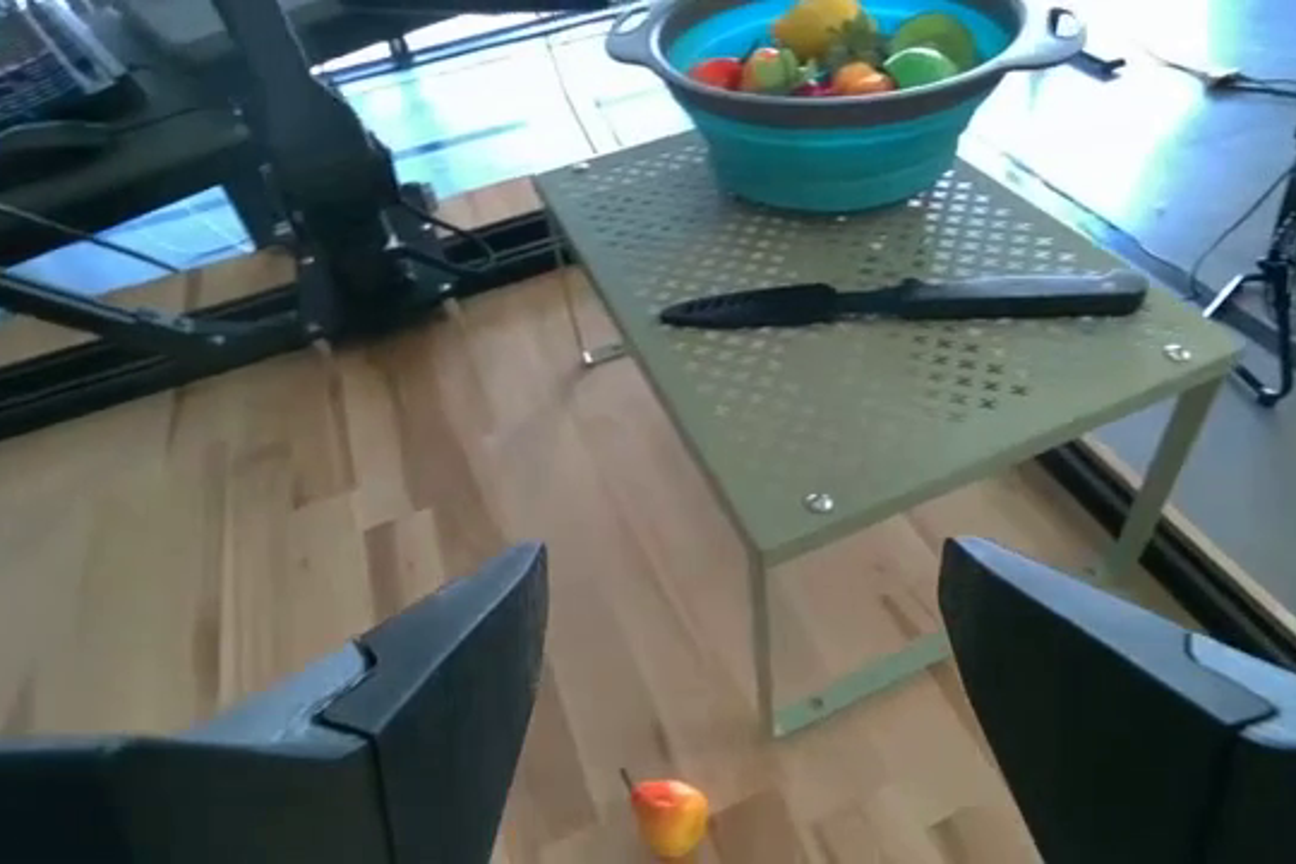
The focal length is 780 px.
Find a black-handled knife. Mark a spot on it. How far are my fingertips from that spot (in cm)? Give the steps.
Where the fingertips would meet: pixel (760, 563), depth ≈ 10.9 cm
Black-handled knife: pixel (997, 296), depth ≈ 34.5 cm
Ahead = object depth - fingertip depth = 34.5 - 10.9 = 23.6 cm
Right of the fingertips ≈ 12.9 cm
Down from the fingertips ≈ -7.8 cm
Distance = sqrt(ahead^2 + right^2 + down^2) = sqrt(23.6^2 + 12.9^2 + (-7.8)^2) = 28.0 cm
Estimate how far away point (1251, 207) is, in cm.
206.0
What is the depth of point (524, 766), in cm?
38.0
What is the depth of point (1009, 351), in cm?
33.4
